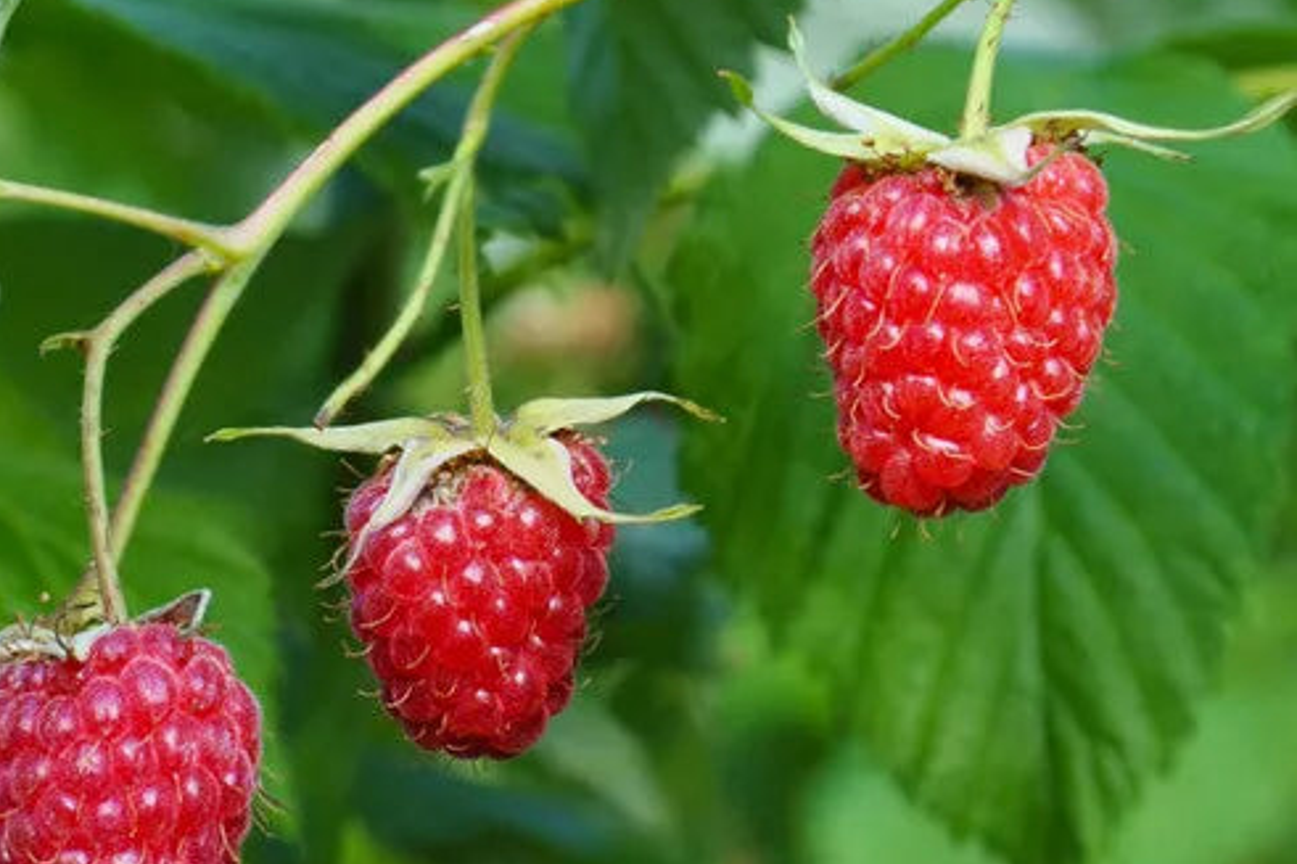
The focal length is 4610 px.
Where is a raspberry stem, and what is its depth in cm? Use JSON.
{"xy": [442, 231], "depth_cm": 29.9}
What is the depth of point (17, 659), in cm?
29.2
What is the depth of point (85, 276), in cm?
44.7
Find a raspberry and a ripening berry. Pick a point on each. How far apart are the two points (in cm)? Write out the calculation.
Raspberry: at (109, 804), depth ≈ 28.3 cm
Ripening berry: at (960, 323), depth ≈ 29.3 cm
Gap in the image plane ≈ 6.1 cm
Depth gap = 29.3 − 28.3 = 1.0 cm
Total distance = √(gap in the image plane² + depth gap²) = √(6.1² + 1.0²) = 6.2 cm
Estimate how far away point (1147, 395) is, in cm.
36.7
